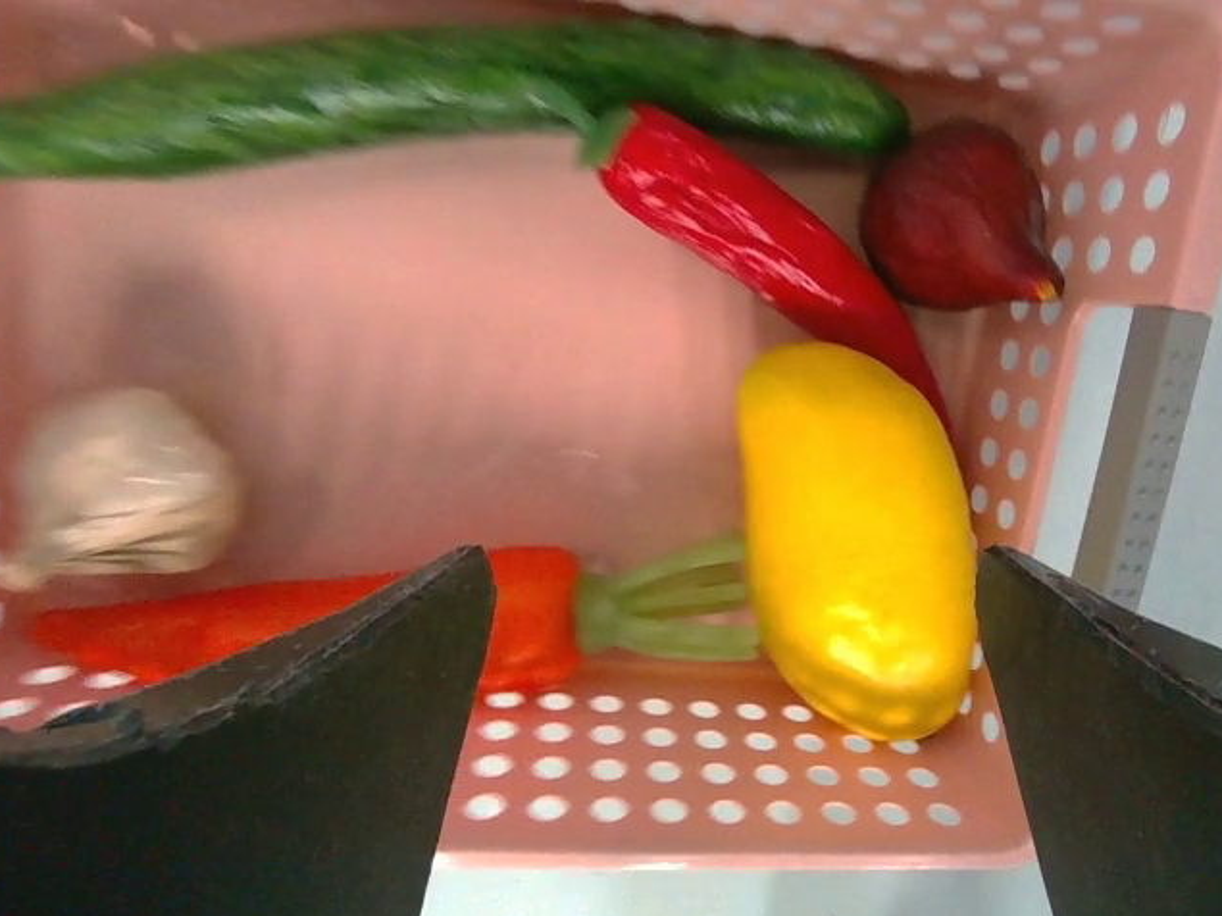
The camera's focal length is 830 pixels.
What is the length of the red chili seen at (686, 187) at its widest or tallest, whichever is longer in centimetres?
Answer: 10.5
Could you estimate how far the red chili seen at (686, 187) is from the camera in centimetres?
Answer: 19.9
how wide would u say the red chili seen at (686, 187) is
Use centimetres.
Answer: 2.5
From this photo, how wide is the food seen at (953, 212) in centimetres?
Answer: 4.6
Report the depth value at the food seen at (953, 212). Use centimetres.
Answer: 20.8
